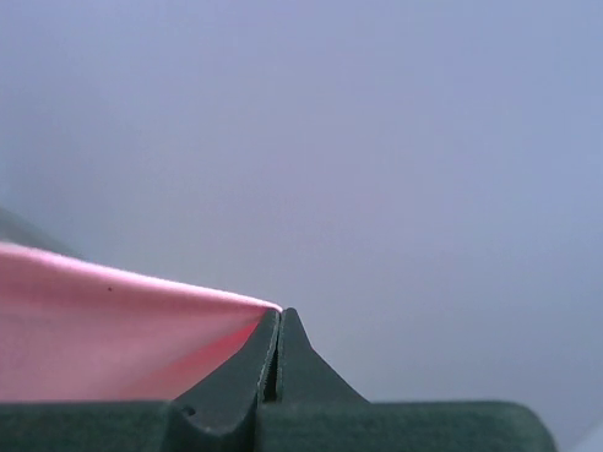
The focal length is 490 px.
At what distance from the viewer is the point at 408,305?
2.353 feet

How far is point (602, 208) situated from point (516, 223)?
0.095m

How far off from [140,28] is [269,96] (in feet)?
0.759

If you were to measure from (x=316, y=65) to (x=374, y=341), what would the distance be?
16.59 inches

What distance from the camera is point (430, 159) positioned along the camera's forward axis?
62.9cm

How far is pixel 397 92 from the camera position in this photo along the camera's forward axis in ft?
2.026

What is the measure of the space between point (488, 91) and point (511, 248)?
200 mm

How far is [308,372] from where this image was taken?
3.61 inches

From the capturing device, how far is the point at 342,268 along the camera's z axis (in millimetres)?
739

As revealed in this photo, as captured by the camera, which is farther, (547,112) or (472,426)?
(547,112)

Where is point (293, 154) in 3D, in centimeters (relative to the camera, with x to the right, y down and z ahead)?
(-1.2, -10.1, 70.4)

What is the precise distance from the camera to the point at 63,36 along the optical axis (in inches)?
31.63

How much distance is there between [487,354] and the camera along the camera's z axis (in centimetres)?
69.3

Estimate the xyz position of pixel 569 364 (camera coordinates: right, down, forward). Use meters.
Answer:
(0.366, 0.189, 0.648)

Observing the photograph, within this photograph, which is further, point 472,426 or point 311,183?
point 311,183

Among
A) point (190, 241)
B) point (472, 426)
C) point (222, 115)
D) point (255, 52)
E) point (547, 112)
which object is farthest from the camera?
point (190, 241)

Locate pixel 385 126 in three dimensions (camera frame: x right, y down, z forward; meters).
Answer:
(0.109, -0.128, 0.638)

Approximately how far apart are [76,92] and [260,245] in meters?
0.413

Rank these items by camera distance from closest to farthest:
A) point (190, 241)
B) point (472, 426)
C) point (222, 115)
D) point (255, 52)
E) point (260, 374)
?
point (472, 426) < point (260, 374) < point (255, 52) < point (222, 115) < point (190, 241)

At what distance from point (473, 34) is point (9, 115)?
833 mm

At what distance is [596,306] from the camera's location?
0.607 m

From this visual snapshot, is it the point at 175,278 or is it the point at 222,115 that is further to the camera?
the point at 175,278

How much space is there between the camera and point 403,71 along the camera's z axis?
0.607 metres
